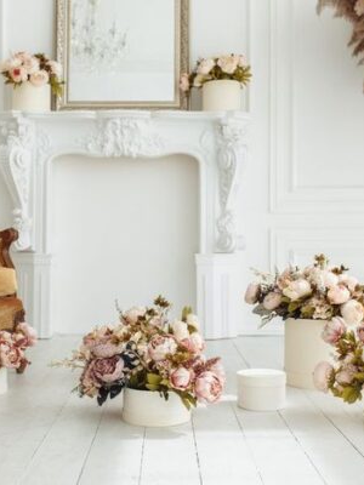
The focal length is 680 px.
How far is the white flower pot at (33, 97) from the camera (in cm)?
405.5
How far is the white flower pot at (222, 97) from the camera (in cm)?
402.7
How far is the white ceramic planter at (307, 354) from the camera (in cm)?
264.3
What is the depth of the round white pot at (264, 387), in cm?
229.7
